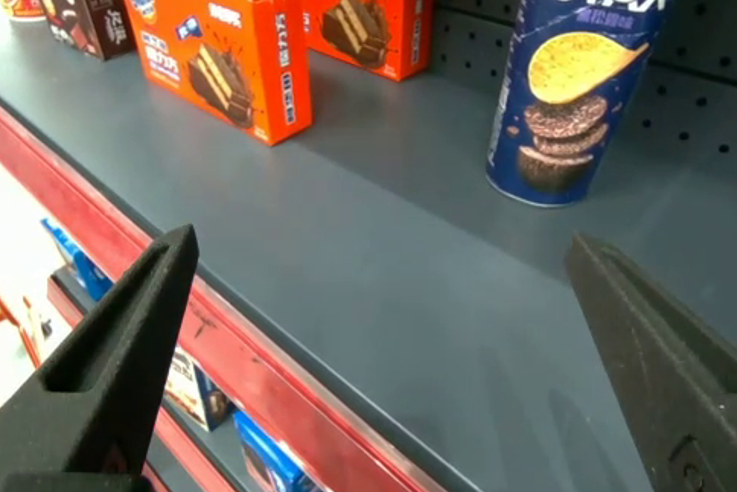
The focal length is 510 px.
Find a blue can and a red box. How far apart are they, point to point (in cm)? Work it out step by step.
Blue can: at (587, 25), depth ~ 26.2 cm
Red box: at (218, 31), depth ~ 35.5 cm
Difference across the image ~ 22.0 cm
Depth difference = 35.5 - 26.2 = 9.3 cm
Total distance = sqrt(difference across the image**2 + depth difference**2) = sqrt(22.0**2 + 9.3**2) = 23.9 cm
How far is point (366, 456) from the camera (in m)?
0.220
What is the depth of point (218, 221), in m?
0.328
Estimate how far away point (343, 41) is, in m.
0.486
